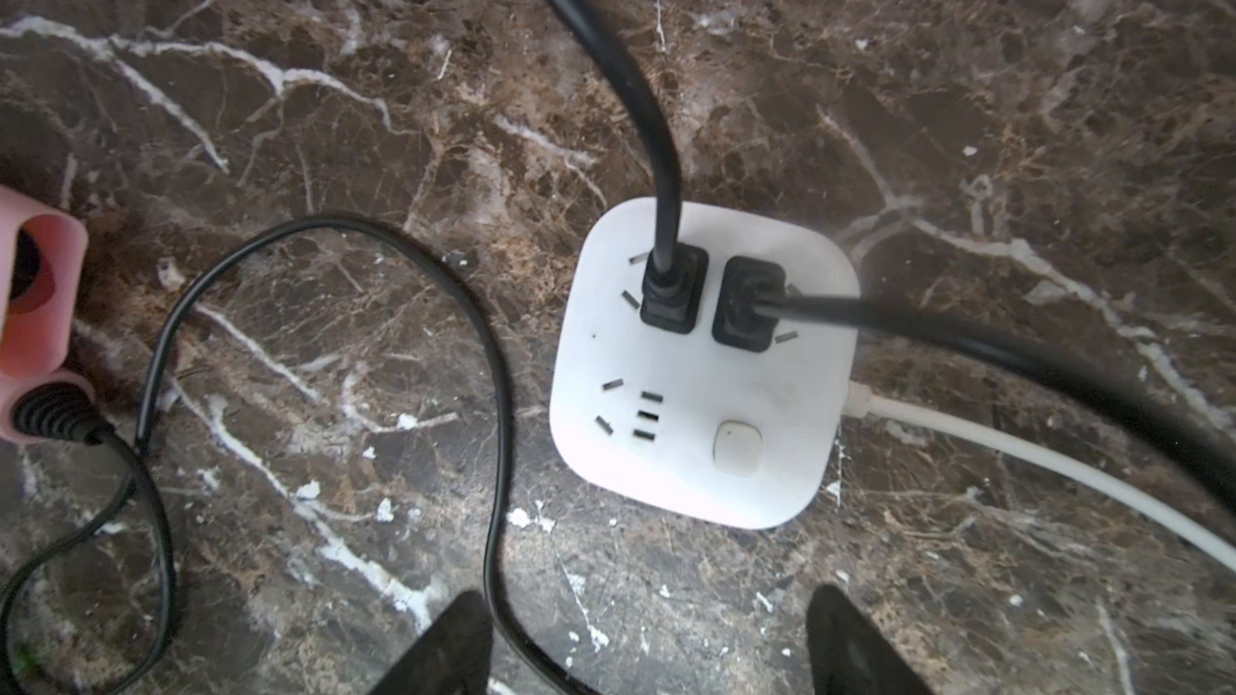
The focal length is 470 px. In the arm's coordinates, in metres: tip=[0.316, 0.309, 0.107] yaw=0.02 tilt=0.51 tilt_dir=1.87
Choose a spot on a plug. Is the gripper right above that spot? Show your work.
Plug: pixel (753, 280)
Where the gripper would land: (678, 515)
Offset right in the picture ≈ 0.024 m
Offset up in the picture ≈ 0.074 m
Picture right, in the arm's axes = (cos(yaw), sin(yaw)) = (cos(0.02), sin(0.02)) = (1.000, 0.020)
Picture up, in the arm's axes = (-sin(yaw), cos(yaw)) = (-0.020, 1.000)
Move = offset right × picture right + offset up × picture up = 0.024 × (1.000, 0.020) + 0.074 × (-0.020, 1.000) = (0.023, 0.074) m
Goal = tip + move = (0.316, 0.309) + (0.023, 0.074) = (0.339, 0.383) m
Distance to move = √(0.023² + 0.074²) = 0.077 m
Lined up (within 0.02 m)? 0.077 ≥ 0.02, so no
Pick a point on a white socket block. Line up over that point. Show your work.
White socket block: pixel (693, 425)
Where the gripper would land: (678, 515)
Offset right in the picture ≈ 0.005 m
Offset up in the picture ≈ 0.029 m
Picture right, in the arm's axes = (cos(yaw), sin(yaw)) = (cos(0.02), sin(0.02)) = (1.000, 0.020)
Picture up, in the arm's axes = (-sin(yaw), cos(yaw)) = (-0.020, 1.000)
Move = offset right × picture right + offset up × picture up = 0.005 × (1.000, 0.020) + 0.029 × (-0.020, 1.000) = (0.004, 0.029) m
Goal = tip + move = (0.316, 0.309) + (0.004, 0.029) = (0.320, 0.338) m
Distance to move = √(0.004² + 0.029²) = 0.029 m
Lined up to begin with (within 0.02 m)? 0.029 ≥ 0.02, so no
